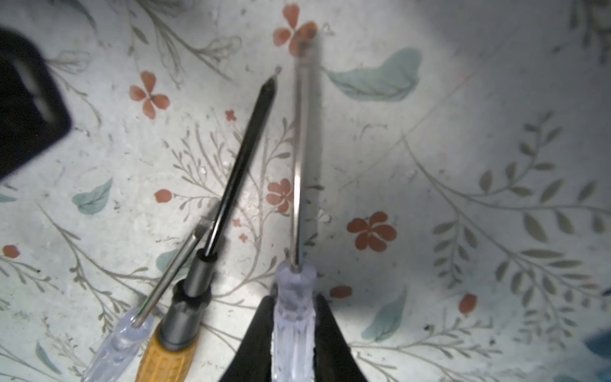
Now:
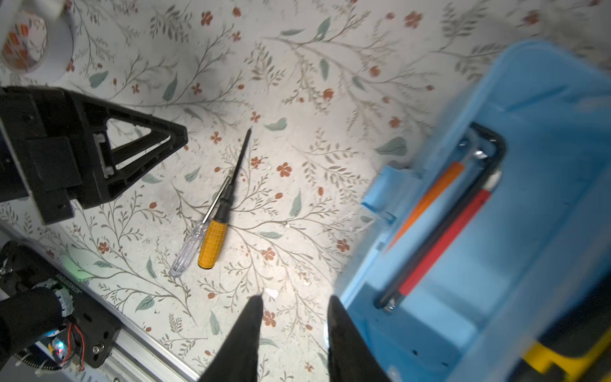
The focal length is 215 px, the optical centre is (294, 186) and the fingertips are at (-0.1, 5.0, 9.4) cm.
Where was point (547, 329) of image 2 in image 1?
out of view
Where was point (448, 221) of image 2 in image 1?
out of view
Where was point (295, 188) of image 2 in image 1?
[394, 284]
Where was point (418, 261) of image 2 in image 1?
out of view
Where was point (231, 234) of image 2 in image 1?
[210, 342]
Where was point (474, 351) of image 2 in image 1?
out of view
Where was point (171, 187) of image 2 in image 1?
[42, 218]
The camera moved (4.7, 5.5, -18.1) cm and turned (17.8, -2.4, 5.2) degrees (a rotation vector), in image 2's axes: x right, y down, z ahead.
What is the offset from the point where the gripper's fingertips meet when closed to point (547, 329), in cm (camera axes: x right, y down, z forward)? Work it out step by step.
In image 1: out of view, so can't triangulate
Estimated depth: about 13.4 cm
Right of the camera: about 15.8 cm
Down from the camera: about 8.4 cm
From the fingertips = (right, down, depth) - fingertips = (15.8, 8.4, 13.4) - (-0.1, 5.0, 9.4) = (15.9, 3.4, 4.0) cm
Between the fingers? no
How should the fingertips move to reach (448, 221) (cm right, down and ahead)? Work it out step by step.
In image 1: out of view, so can't triangulate
Estimated depth: about 21.4 cm
Right of the camera: about 15.4 cm
Down from the camera: about 3.3 cm
From the fingertips = (right, down, depth) - fingertips = (15.4, 3.3, 21.4) - (-0.1, 5.0, 9.4) = (15.5, -1.7, 12.0) cm
Between the fingers? no
